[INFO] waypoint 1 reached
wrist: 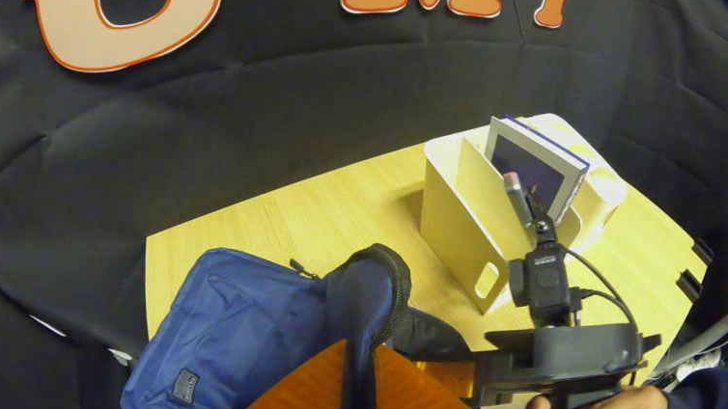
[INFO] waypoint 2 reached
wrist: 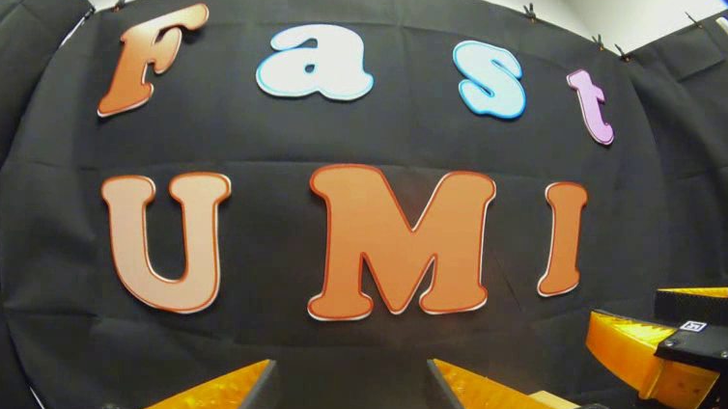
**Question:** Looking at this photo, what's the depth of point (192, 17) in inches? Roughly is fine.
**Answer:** 22 in, roughly.

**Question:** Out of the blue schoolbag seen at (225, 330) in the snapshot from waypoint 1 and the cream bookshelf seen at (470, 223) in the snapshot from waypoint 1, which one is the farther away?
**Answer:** The cream bookshelf sits farther back.

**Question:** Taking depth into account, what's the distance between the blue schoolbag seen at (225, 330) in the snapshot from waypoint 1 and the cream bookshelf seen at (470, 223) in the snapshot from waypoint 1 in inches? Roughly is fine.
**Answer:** ~14 in

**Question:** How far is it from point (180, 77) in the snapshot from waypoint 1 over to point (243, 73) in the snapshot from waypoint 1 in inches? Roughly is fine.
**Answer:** It comes to 4 in.

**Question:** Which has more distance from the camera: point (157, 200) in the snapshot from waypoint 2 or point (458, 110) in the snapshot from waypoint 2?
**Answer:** Point (458, 110) in the snapshot from waypoint 2 is farther.

